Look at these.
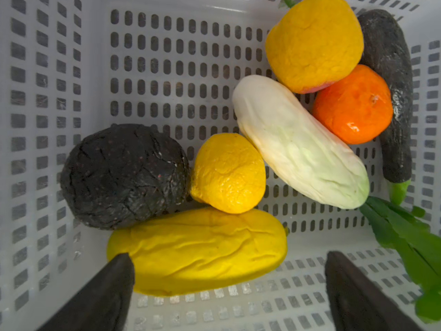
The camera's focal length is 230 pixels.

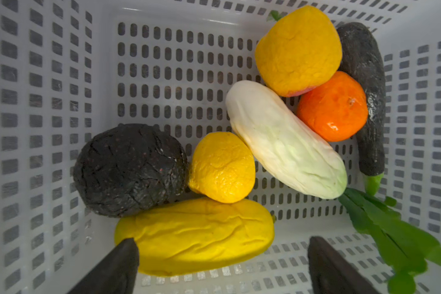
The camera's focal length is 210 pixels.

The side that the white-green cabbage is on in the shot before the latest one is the right.
